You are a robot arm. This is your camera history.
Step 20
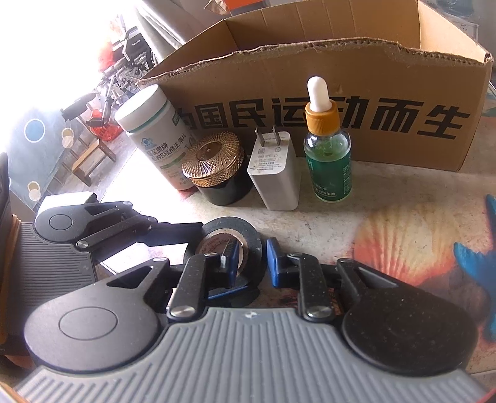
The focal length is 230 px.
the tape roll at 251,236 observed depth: 15.4 cm
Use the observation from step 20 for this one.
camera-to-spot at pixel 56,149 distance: 160.1 cm
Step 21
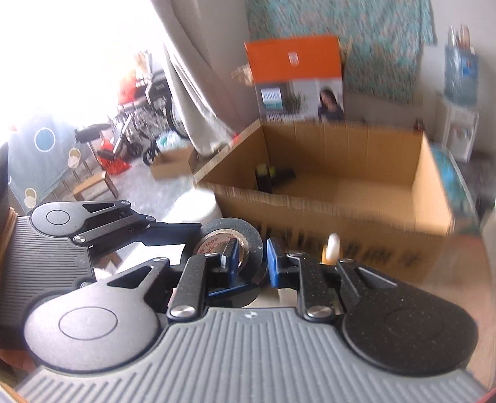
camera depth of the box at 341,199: 39.5 cm
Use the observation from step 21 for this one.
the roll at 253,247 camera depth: 14.9 cm
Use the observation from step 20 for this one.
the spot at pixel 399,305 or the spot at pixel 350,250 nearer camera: the spot at pixel 399,305
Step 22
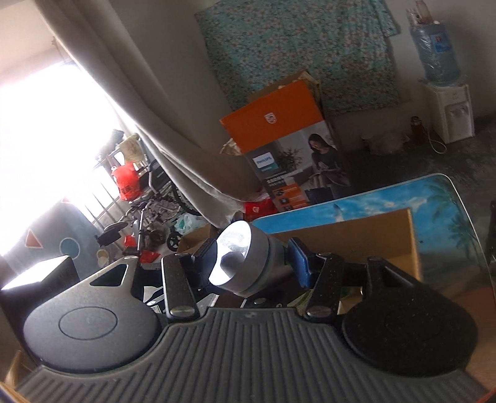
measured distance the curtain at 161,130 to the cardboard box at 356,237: 130.6 cm
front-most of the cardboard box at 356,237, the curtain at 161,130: the cardboard box
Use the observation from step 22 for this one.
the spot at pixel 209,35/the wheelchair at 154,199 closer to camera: the spot at pixel 209,35
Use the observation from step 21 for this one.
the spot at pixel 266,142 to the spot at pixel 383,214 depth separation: 13.5 cm
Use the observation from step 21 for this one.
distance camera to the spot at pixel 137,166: 184.8 cm
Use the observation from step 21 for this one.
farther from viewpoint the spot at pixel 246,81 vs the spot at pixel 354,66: the spot at pixel 354,66
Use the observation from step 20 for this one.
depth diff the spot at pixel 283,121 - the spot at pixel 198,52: -9.0 cm
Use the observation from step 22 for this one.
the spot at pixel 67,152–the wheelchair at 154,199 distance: 115.2 cm
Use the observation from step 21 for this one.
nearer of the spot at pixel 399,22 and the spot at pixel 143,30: the spot at pixel 399,22
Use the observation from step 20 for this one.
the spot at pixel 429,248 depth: 13.0 cm
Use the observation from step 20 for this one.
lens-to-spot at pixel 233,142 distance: 20.1 cm
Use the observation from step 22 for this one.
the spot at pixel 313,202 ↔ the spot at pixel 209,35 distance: 148.0 cm
